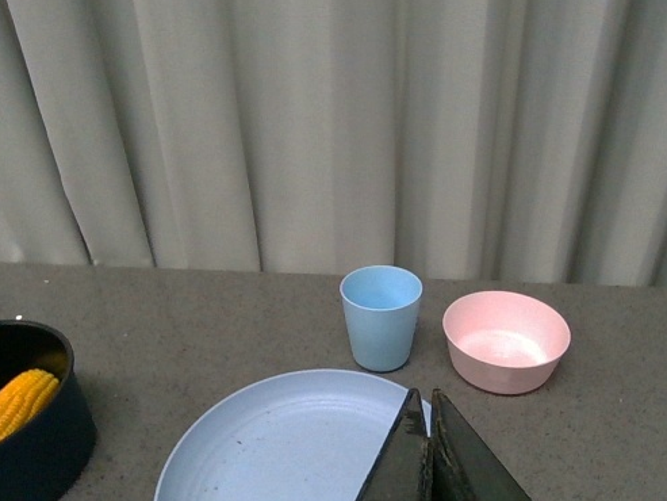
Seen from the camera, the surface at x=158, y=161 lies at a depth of 66.7 centimeters.
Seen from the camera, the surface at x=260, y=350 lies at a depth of 56.8 centimeters.
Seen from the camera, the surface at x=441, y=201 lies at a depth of 64.3 centimeters.
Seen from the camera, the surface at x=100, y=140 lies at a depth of 63.8 centimeters.
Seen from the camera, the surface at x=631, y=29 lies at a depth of 55.2 centimeters.
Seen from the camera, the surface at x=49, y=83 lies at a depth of 59.5 centimeters.
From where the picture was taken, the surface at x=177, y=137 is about 62.6 centimeters away.
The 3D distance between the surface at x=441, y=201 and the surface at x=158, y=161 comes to 34.2 centimeters.
